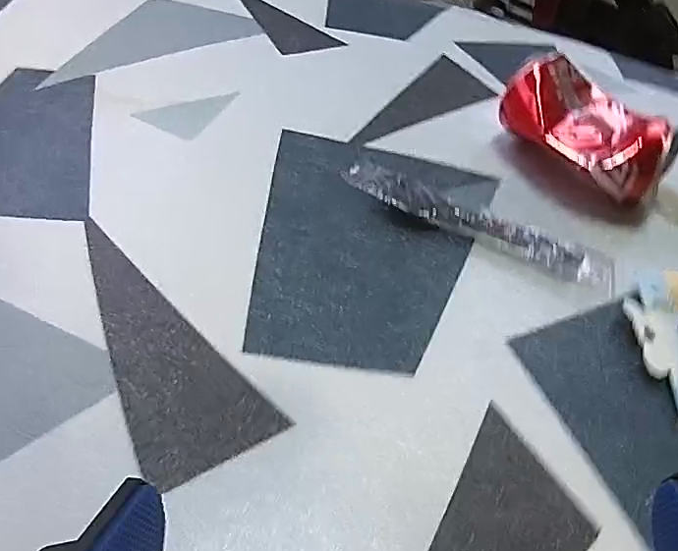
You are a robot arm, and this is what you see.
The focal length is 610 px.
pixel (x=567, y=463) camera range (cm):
20
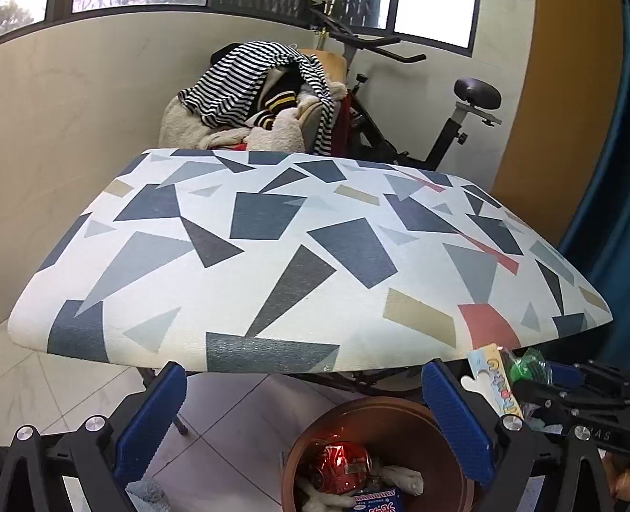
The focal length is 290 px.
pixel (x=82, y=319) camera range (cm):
22
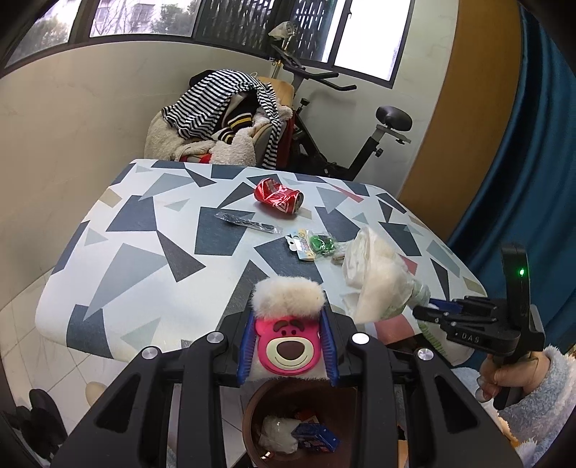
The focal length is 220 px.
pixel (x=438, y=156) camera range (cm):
65
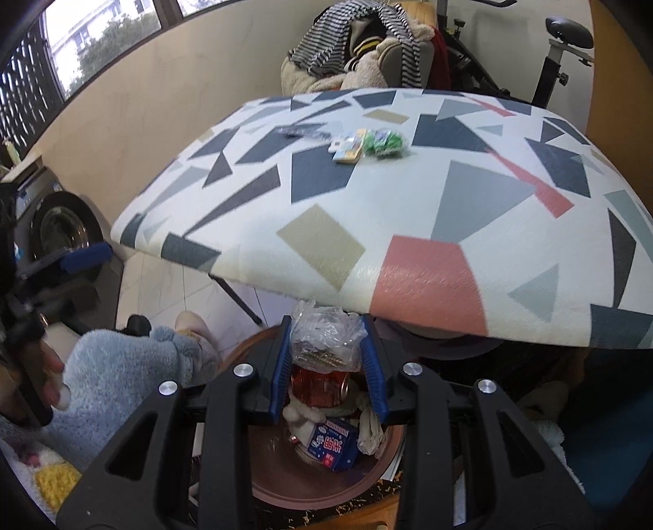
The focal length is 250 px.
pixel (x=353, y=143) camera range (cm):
30
